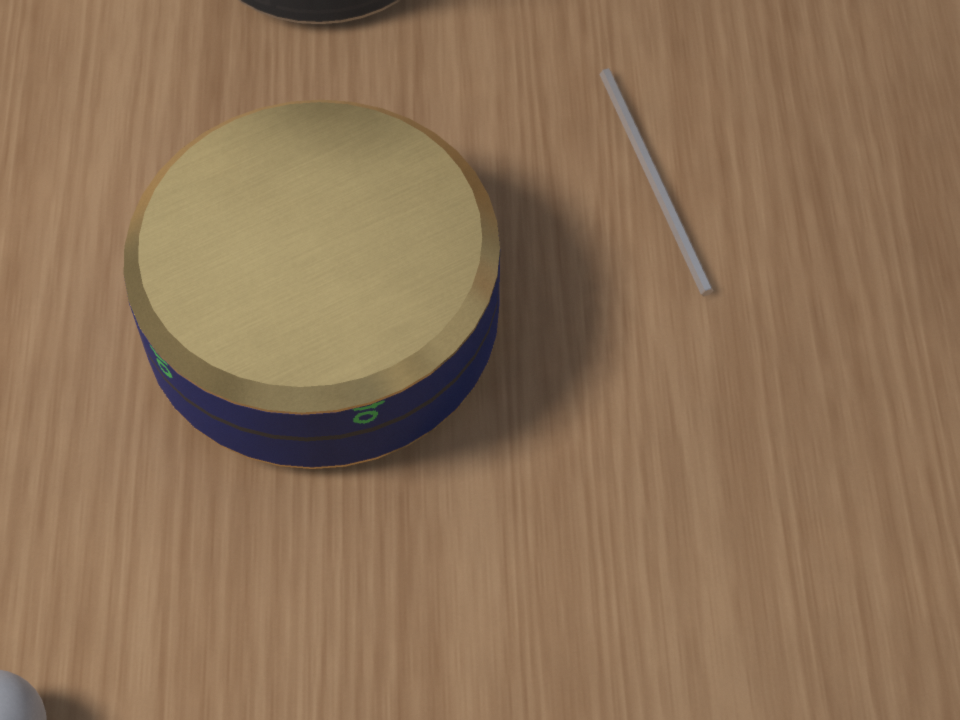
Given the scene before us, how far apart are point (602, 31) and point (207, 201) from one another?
0.426 feet

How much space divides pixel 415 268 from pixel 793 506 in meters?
0.101

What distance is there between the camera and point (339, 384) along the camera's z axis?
355 millimetres

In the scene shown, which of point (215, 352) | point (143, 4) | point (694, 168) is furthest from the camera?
point (143, 4)

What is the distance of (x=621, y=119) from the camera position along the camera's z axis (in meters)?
0.433

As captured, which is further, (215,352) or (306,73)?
(306,73)

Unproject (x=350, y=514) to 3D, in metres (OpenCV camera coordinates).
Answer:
(-0.029, 0.035, 0.378)

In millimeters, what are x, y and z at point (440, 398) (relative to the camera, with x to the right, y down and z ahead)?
(-9, 9, 375)

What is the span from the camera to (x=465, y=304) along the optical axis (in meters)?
0.366

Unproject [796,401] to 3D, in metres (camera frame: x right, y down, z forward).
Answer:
(0.075, 0.010, 0.393)

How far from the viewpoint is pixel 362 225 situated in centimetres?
37.5

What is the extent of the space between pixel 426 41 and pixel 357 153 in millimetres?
74

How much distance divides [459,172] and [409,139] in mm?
15

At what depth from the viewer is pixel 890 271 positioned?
41.1 cm

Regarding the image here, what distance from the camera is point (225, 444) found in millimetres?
380

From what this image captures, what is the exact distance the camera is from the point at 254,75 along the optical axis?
442 mm

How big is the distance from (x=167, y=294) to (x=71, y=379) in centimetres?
4.5

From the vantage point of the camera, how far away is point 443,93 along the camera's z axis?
1.441ft

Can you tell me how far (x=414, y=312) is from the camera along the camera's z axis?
364 millimetres

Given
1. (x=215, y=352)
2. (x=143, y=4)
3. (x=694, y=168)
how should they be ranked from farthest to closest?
(x=143, y=4)
(x=694, y=168)
(x=215, y=352)

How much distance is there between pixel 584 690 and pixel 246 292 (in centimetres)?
11.3

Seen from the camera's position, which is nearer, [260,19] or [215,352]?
[215,352]

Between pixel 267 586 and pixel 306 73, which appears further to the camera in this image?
pixel 306 73
